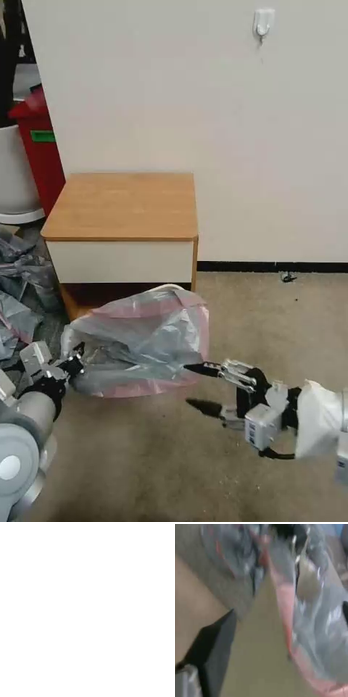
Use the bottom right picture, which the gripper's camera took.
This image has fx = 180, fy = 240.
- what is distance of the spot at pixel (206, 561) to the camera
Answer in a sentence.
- The camera is 0.704 m from the spot at pixel (206, 561).
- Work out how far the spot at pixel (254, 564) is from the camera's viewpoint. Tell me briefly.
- 0.861 m, roughly.
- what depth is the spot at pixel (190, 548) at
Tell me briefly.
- Depth: 0.662 m.
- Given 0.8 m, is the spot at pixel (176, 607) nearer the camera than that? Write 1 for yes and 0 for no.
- 1
